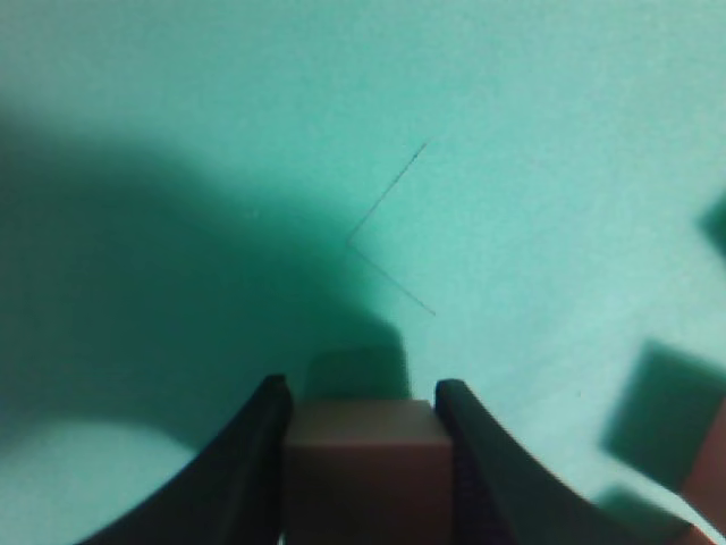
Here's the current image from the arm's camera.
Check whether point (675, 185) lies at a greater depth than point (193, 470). Yes
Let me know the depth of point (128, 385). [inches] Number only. 5.2
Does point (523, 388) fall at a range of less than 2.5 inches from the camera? No
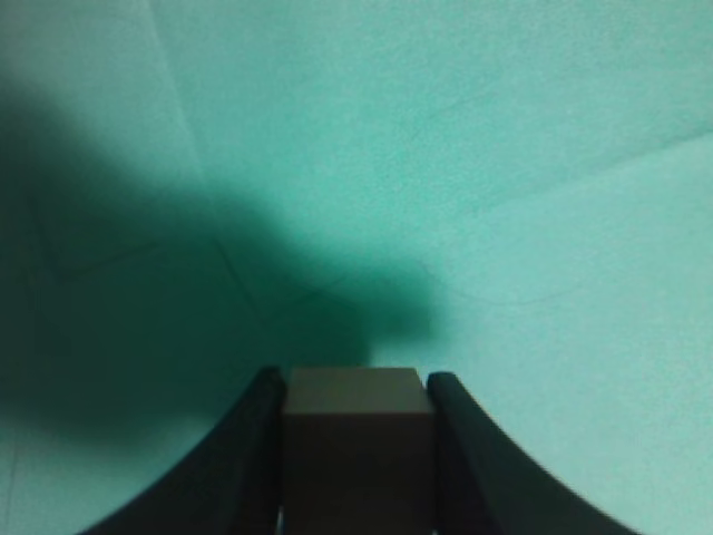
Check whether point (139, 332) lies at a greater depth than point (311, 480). Yes
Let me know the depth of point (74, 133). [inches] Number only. 6.0
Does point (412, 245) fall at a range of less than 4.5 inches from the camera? No
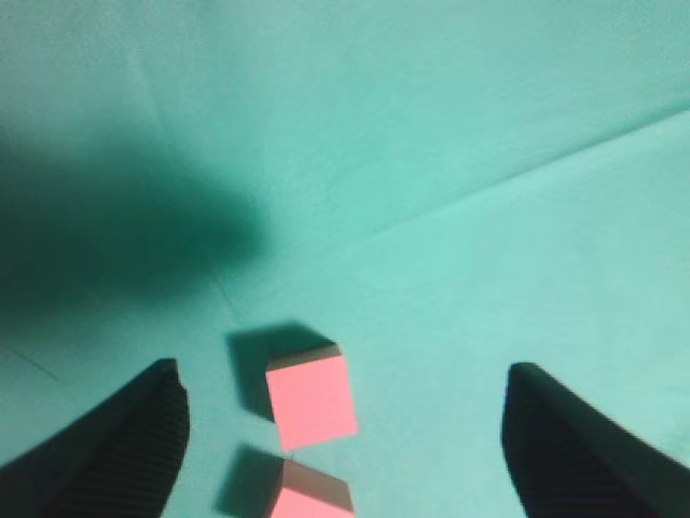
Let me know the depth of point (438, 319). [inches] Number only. 9.5
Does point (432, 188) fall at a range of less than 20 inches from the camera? Yes
